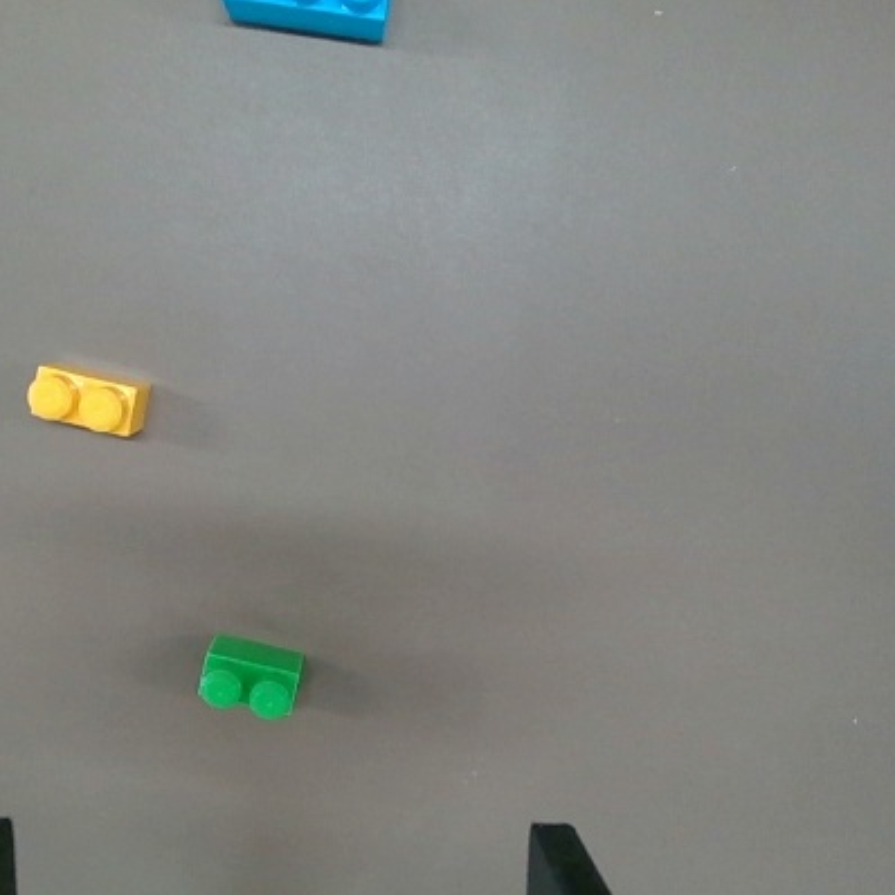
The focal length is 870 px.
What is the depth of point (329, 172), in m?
0.54
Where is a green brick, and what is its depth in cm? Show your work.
Position in the image: (252, 675)
Opposite edges: (204, 666), (298, 689)
Span in pixels = sqrt((298 - 204)^2 + (689 - 666)^2) = 97 px
Physical span ≈ 6.2 cm
Distance from the camera = focal length * physical span / span in pixels = 870 * 6.2 / 97 = 55.6 cm
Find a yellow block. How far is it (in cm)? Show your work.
Position in the image: (88, 403)
Opposite edges: (27, 390), (146, 413)
Span in pixels = sqrt((146 - 27)^2 + (413 - 390)^2) = 121 px
Physical span ≈ 7.2 cm
Distance from the camera = focal length * physical span / span in pixels = 870 * 7.2 / 121 = 51.8 cm
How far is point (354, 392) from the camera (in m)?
0.56
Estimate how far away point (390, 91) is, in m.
0.53
